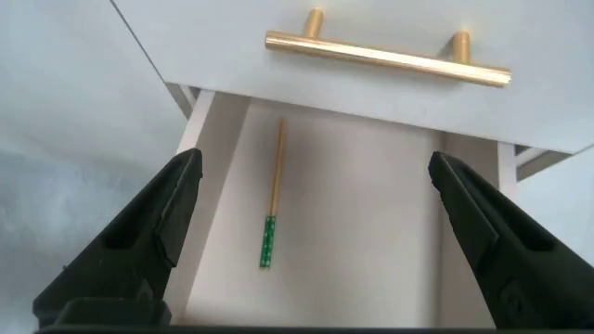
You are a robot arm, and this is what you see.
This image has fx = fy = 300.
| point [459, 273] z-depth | 34.6 centimetres. |
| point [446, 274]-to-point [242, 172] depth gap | 8.6 centimetres. |
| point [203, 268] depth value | 41.9 centimetres. |
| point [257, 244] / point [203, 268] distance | 8.1 centimetres. |
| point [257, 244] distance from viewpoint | 43.5 centimetres. |
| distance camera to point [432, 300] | 40.2 centimetres. |
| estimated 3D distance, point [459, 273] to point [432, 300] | 8.0 centimetres. |
